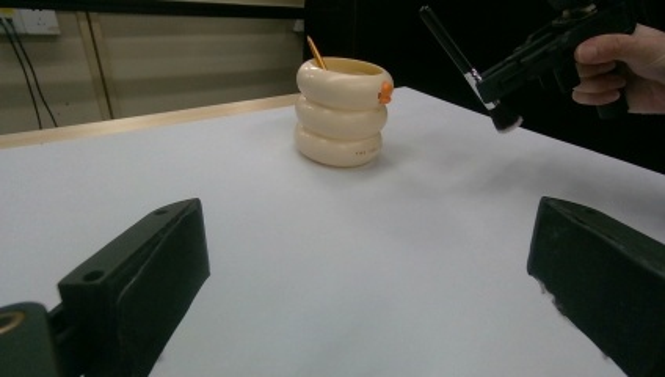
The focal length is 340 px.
Depth estimate for the spot at pixel (635, 168), please.
(1) 1620mm
(2) 870mm
(3) 467mm
-> (3) 467mm
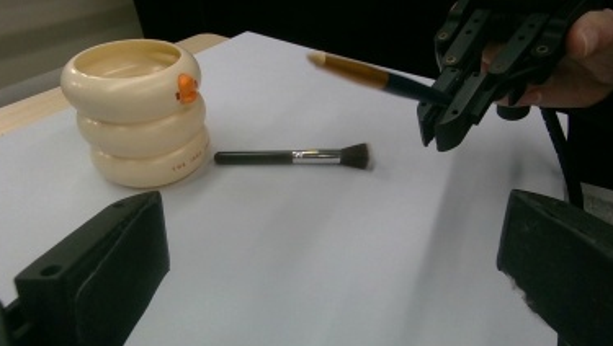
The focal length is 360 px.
Depth estimate for the spot at pixel (174, 261), please.
(1) 422mm
(2) 247mm
(3) 85mm
(4) 144mm
-> (2) 247mm
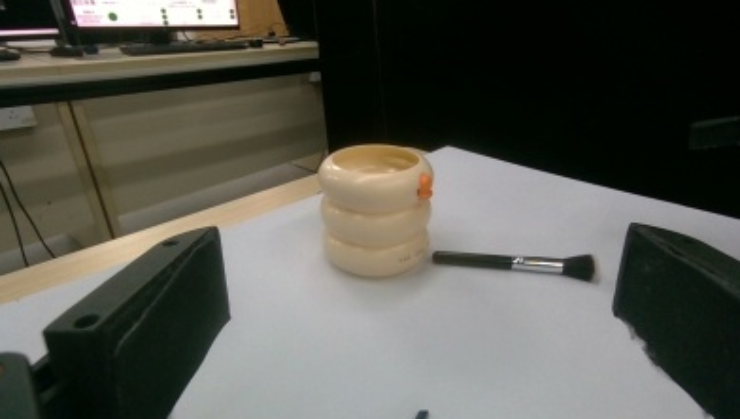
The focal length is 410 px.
Depth estimate for the spot at pixel (669, 340), please.
(1) 74mm
(2) 46mm
-> (1) 74mm
